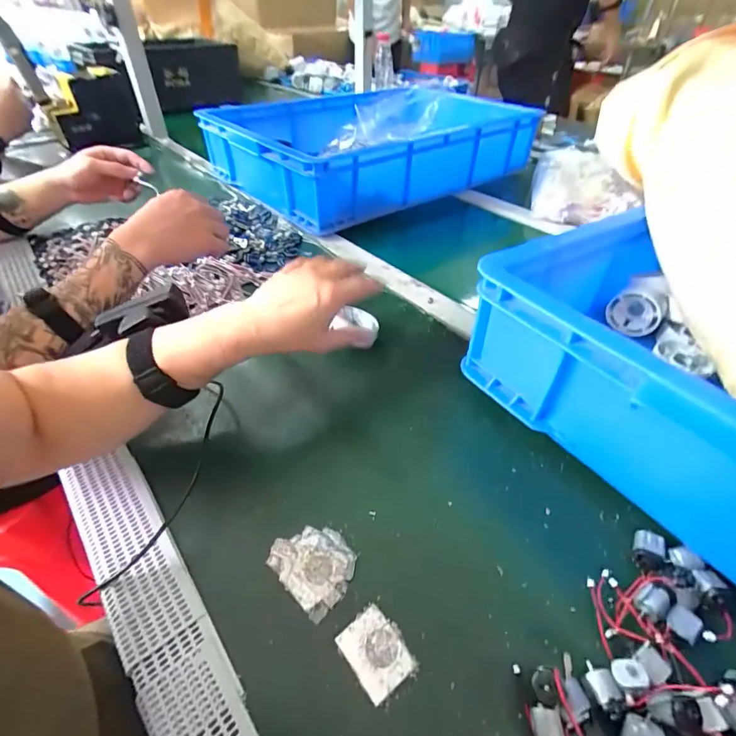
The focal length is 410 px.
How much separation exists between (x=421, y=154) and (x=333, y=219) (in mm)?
197

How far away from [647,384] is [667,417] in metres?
0.026

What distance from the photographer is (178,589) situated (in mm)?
306

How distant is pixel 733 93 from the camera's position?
440 millimetres

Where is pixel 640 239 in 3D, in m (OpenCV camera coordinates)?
(0.307, -0.145, 0.463)

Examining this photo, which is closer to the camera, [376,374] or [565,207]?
[376,374]

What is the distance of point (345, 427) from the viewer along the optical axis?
439mm

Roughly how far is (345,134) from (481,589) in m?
0.957

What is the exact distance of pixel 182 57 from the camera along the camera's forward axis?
1473 mm

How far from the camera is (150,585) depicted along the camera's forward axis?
1.010 ft

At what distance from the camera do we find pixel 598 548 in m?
0.318

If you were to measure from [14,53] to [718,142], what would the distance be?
1.421m

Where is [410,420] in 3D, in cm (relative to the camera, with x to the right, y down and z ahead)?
(4.4, 5.4, 42.5)

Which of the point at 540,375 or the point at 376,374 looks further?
the point at 376,374

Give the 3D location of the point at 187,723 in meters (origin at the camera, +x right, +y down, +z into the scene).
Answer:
(-0.111, 0.218, 0.252)

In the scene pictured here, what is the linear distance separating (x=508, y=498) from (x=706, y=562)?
13.5cm

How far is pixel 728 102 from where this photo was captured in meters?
0.449

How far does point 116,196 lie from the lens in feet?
2.148

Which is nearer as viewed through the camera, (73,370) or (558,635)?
(558,635)

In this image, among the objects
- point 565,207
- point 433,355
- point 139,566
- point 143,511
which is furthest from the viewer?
point 565,207

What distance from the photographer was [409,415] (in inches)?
16.91

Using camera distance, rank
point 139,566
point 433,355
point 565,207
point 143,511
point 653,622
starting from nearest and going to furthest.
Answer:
point 653,622
point 139,566
point 143,511
point 433,355
point 565,207
